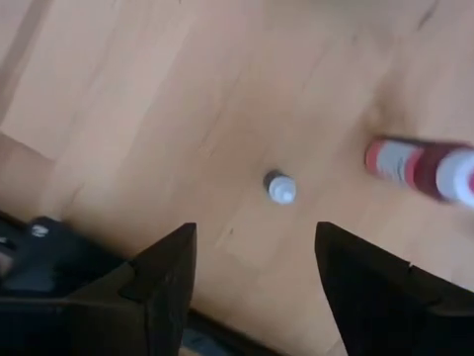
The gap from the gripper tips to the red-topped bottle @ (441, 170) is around 4.9 inches.
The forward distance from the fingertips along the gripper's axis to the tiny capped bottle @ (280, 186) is 4.7 inches.
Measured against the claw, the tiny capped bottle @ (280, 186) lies right.
